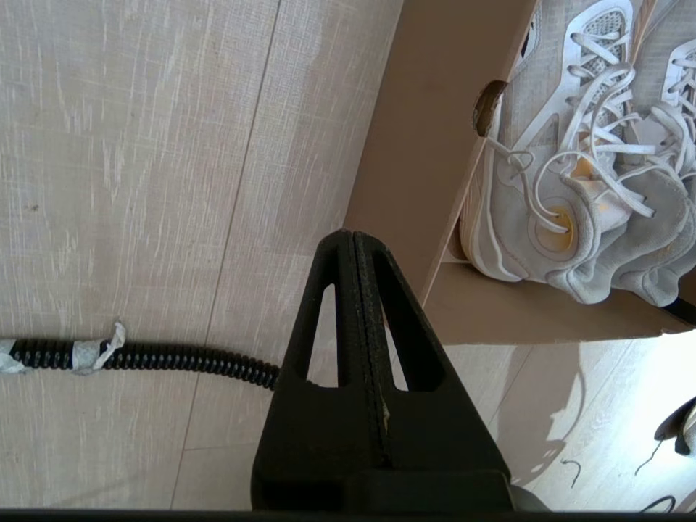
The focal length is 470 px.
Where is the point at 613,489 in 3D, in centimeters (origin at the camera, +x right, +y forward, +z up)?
(49.8, 91.1, -43.0)

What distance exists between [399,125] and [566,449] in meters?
0.645

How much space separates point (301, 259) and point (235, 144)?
0.358ft

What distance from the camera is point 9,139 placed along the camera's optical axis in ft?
0.835

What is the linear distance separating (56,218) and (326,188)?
18.8 centimetres

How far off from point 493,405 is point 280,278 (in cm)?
36.0

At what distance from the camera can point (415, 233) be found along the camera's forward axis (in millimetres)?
286

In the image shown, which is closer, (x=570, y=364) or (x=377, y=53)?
(x=377, y=53)

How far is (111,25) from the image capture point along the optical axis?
0.252m

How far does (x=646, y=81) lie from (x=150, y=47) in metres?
0.341

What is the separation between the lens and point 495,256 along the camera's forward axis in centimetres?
39.1

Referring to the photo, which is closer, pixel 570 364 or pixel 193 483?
pixel 193 483

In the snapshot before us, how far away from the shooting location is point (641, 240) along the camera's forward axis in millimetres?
360

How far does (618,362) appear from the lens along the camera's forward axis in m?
0.673

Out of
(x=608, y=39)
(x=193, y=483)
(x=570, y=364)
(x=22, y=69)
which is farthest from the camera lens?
(x=570, y=364)

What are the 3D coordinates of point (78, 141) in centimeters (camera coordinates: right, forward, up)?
(-16.3, 27.1, 7.2)

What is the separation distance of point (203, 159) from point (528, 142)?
223mm

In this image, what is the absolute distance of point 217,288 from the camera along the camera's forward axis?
1.180ft

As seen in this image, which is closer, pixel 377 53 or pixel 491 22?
pixel 491 22

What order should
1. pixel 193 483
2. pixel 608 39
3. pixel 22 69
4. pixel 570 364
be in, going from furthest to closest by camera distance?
pixel 570 364 > pixel 193 483 > pixel 608 39 > pixel 22 69

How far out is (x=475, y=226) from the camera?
0.389m

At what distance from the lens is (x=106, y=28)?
0.251m

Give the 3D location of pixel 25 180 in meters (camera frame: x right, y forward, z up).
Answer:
(-0.195, 0.268, 0.049)
